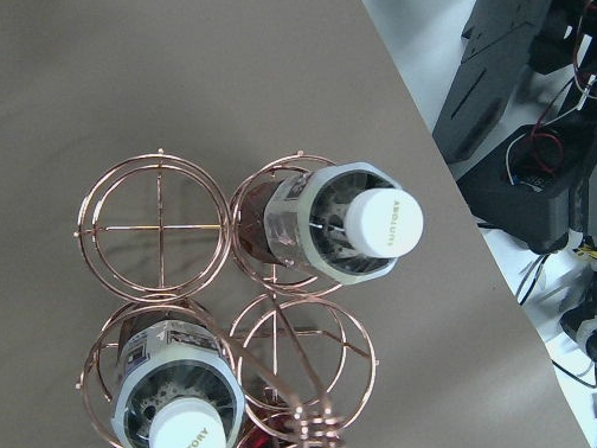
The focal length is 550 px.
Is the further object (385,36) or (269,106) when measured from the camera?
(385,36)

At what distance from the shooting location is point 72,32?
0.42 meters

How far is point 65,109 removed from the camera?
16.70 inches

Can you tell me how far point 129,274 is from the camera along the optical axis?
1.417ft

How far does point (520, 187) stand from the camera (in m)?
0.53

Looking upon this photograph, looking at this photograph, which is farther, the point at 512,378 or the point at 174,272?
the point at 512,378

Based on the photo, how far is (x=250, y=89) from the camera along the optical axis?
444 mm

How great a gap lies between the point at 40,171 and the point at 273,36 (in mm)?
212

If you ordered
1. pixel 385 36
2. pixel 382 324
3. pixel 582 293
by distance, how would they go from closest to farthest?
1. pixel 382 324
2. pixel 385 36
3. pixel 582 293

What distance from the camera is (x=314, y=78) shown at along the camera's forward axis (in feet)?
1.48

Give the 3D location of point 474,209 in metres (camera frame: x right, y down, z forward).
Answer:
(0.171, -0.014, 0.543)

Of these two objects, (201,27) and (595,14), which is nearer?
(201,27)

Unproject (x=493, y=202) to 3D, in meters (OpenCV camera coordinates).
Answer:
(0.178, -0.020, 0.512)

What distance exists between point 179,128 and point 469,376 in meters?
0.32

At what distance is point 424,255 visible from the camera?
0.47m

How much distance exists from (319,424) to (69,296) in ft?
0.84

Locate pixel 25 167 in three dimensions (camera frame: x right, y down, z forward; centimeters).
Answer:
(-21.1, -4.4, 42.0)

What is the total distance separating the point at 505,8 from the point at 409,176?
0.17m

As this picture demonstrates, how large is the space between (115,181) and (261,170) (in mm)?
115

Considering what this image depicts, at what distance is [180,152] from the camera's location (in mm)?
437

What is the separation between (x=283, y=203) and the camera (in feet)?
1.04

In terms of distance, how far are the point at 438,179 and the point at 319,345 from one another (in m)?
0.17

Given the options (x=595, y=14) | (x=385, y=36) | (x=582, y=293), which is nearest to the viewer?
(x=595, y=14)
